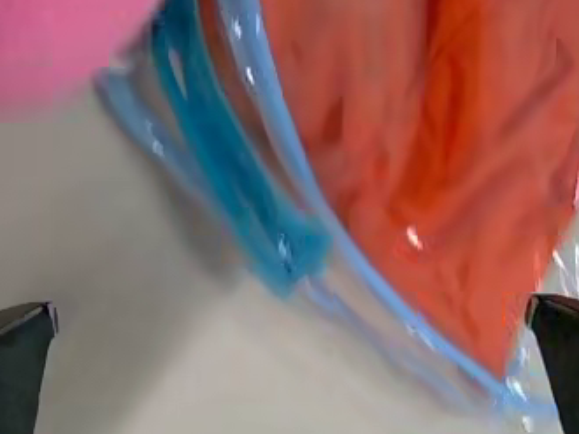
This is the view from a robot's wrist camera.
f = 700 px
The estimated depth of the spot at pixel (x=267, y=347) from the camera is 15.4cm.
distance from the spot at pixel (x=467, y=4) to the spot at pixel (x=446, y=232) is roughly 6.2cm
The spot at pixel (x=276, y=352) has a depth from the camera of 15.6cm.
Between the spot at pixel (x=123, y=354) and the spot at pixel (x=446, y=232), the greater distance from the camera belongs to the spot at pixel (x=446, y=232).
Between the spot at pixel (x=316, y=339) and the spot at pixel (x=179, y=296), the one that comes first in depth is the spot at pixel (x=179, y=296).
In the real scene, the spot at pixel (x=276, y=352) and the spot at pixel (x=316, y=339) are separated by 1.3cm, point to point.
Looking through the camera, the spot at pixel (x=467, y=4) is about 19.0cm away.
